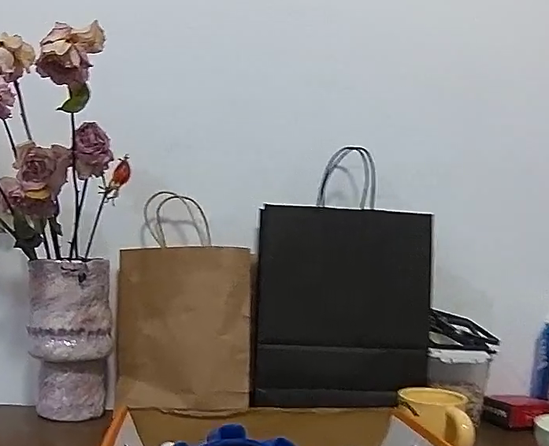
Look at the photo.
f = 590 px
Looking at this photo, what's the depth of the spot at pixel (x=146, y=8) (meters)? 0.963 meters.
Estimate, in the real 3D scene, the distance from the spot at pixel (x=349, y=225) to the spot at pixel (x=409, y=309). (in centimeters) 14.9 centimeters.
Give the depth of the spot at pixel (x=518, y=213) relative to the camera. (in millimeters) 974 millimeters.
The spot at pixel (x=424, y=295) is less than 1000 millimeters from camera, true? Yes.
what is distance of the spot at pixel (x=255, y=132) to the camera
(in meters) 0.957 meters.
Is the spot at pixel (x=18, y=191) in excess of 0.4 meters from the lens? Yes.
